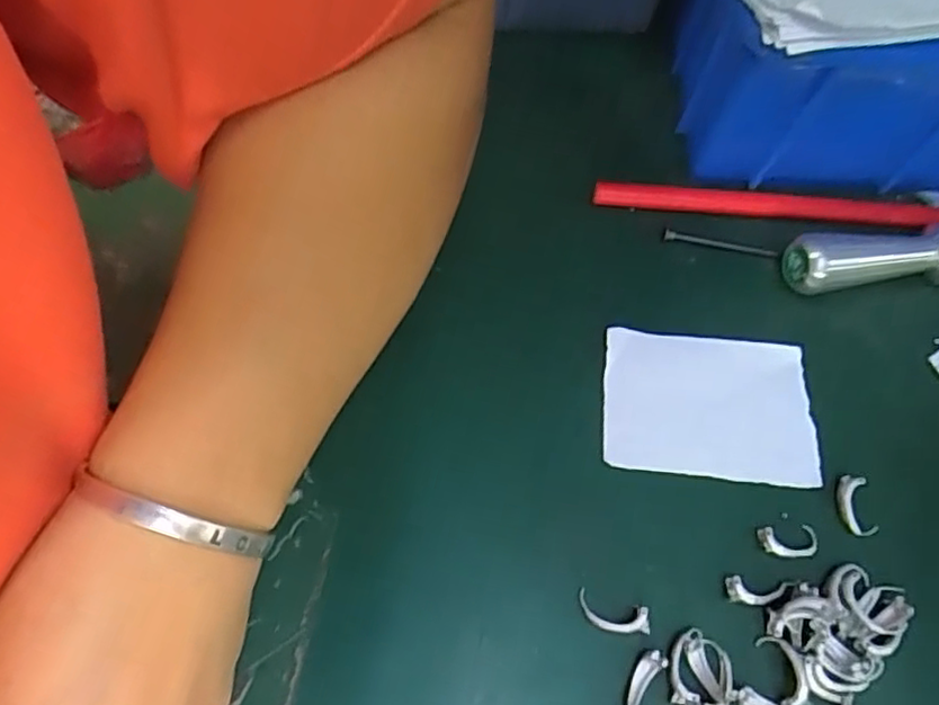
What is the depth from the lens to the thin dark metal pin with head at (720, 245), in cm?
28.1
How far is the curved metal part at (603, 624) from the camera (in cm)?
22.6
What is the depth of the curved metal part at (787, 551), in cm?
23.7
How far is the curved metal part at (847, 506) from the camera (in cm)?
24.4
